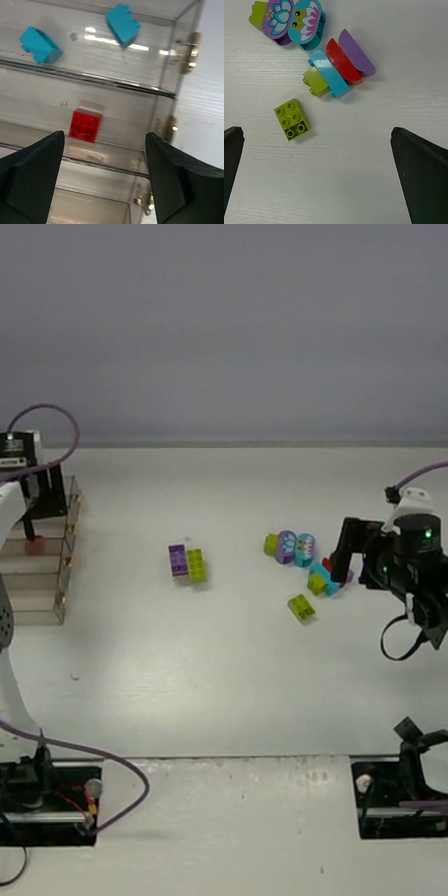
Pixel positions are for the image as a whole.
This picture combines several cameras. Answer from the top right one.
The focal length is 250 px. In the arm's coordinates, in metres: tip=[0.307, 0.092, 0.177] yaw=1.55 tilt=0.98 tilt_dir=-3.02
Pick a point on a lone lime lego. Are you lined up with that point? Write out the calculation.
Lone lime lego: pixel (292, 119)
Going straight down, the gripper lands at: (346, 128)
Offset right in the picture ≈ -0.067 m
Offset up in the picture ≈ 0.012 m
Picture right, in the arm's axes = (cos(yaw), sin(yaw)) = (cos(1.55), sin(1.55)) = (0.021, 1.000)
Picture up, in the arm's axes = (-sin(yaw), cos(yaw)) = (-1.000, 0.021)
Move = offset right · picture right + offset up · picture up = -0.067 · (0.021, 1.000) + 0.012 · (-1.000, 0.021) = (-0.013, -0.067) m
New position = tip + move = (0.307, 0.092) + (-0.013, -0.067) = (0.294, 0.025) m
Distance to move = √((-0.013)² + (-0.067)²) = 0.068 m
Lined up (within 0.02 m)? 0.068 ≥ 0.02, so no
